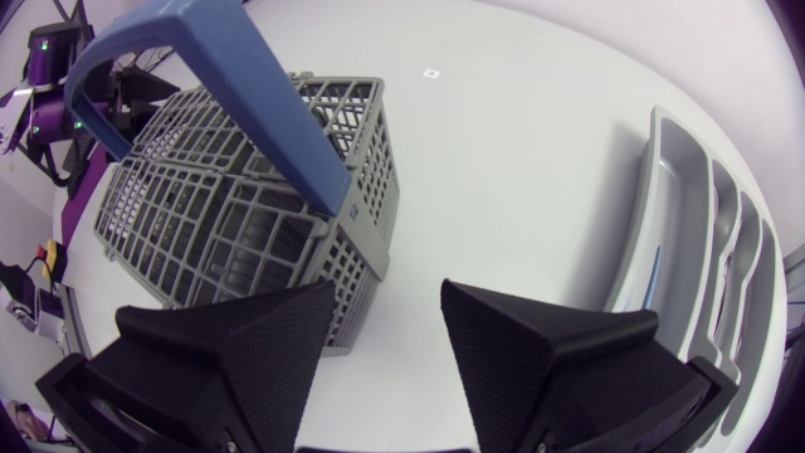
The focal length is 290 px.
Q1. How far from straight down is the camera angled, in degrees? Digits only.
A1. 24

